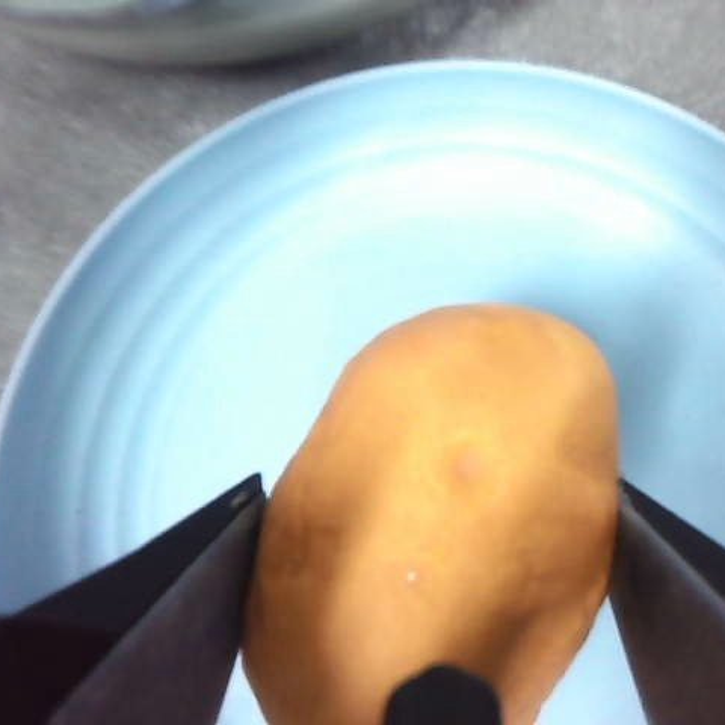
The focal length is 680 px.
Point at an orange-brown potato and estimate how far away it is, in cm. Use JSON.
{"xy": [444, 484], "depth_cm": 10.0}
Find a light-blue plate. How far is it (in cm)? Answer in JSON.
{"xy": [388, 198], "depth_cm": 17.4}
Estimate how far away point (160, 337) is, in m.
0.17
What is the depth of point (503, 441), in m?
0.10
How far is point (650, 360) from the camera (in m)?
0.16
